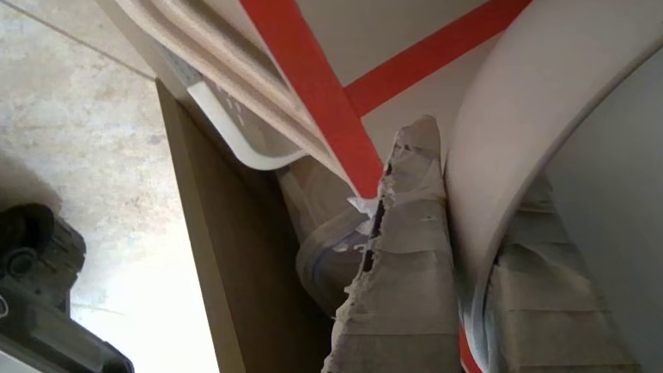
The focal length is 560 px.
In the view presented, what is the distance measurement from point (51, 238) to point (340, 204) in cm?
30.1

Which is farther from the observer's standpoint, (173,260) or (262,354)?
(173,260)

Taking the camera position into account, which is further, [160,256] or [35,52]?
[160,256]

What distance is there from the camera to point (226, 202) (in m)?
0.47

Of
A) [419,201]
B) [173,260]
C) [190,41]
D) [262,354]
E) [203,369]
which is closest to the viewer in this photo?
[419,201]

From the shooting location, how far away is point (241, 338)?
1.124 ft

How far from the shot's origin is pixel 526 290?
8.6 cm

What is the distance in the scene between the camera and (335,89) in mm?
127

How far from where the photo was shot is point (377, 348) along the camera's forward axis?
8.0 cm

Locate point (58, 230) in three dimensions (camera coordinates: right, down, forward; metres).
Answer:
(-0.269, 0.044, 0.598)

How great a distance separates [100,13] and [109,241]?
0.29m

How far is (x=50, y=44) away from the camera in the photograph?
56.2cm

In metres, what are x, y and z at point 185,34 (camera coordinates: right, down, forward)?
(-0.052, -0.054, 0.207)

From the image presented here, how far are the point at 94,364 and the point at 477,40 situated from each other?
52.0 centimetres

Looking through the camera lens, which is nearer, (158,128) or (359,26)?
(359,26)

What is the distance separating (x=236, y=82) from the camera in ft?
0.73

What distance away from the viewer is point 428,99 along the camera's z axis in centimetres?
13.7

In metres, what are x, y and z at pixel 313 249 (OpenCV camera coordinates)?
(-0.014, 0.053, 0.472)

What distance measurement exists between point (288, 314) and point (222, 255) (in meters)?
0.10

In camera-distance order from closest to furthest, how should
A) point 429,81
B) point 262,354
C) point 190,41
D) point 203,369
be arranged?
point 429,81 < point 190,41 < point 262,354 < point 203,369

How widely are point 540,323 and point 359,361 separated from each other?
0.092ft

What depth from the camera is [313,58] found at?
0.12 metres
